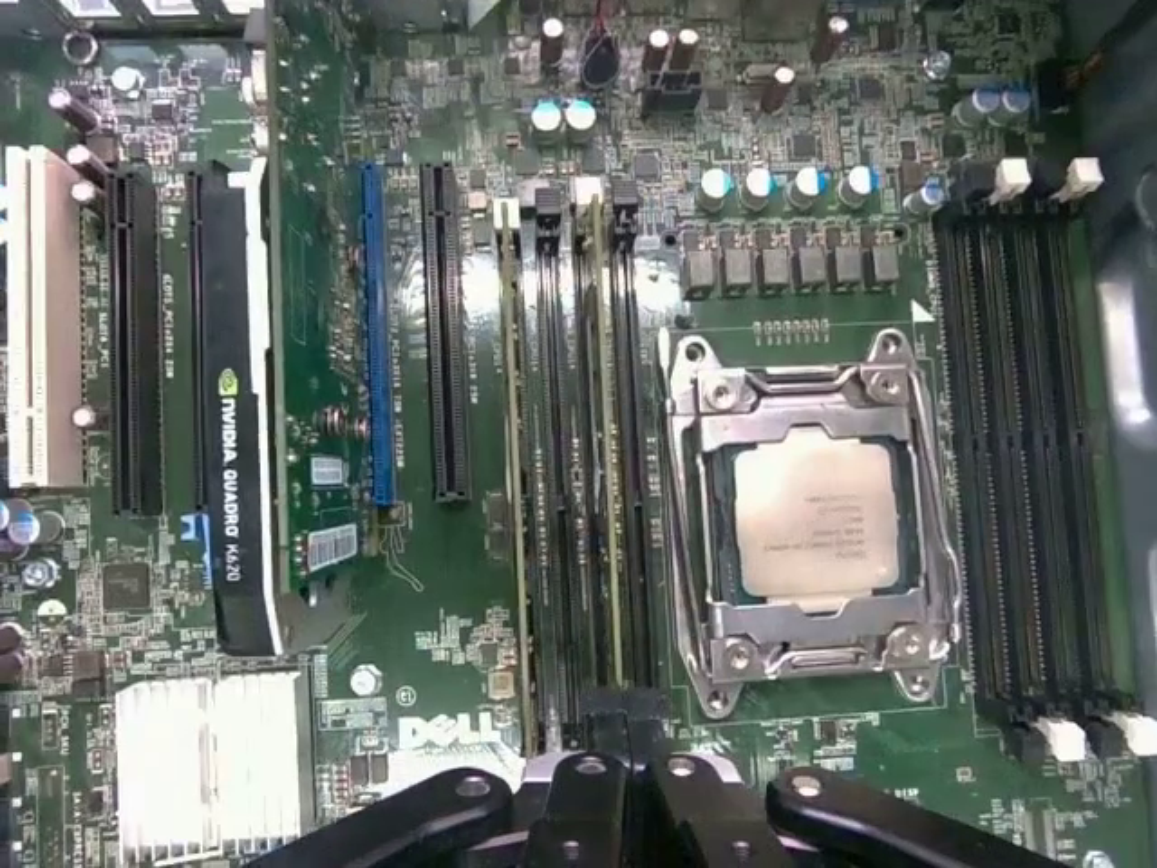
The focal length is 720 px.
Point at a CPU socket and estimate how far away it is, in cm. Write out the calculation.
Position in the image: (814, 561)
Opposite edges: (672, 525), (945, 510)
Apparent size = sqrt((945 - 672)**2 + (525 - 510)**2) = 273 px
Real size ~ 7.5 cm
Depth = focal length * real size / apparent size = 720 * 7.5 / 273 = 19.8 cm
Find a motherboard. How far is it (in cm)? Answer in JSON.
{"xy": [516, 369], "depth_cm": 19.3}
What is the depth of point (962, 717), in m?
0.195
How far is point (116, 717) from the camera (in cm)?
17.3
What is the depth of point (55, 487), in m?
0.177
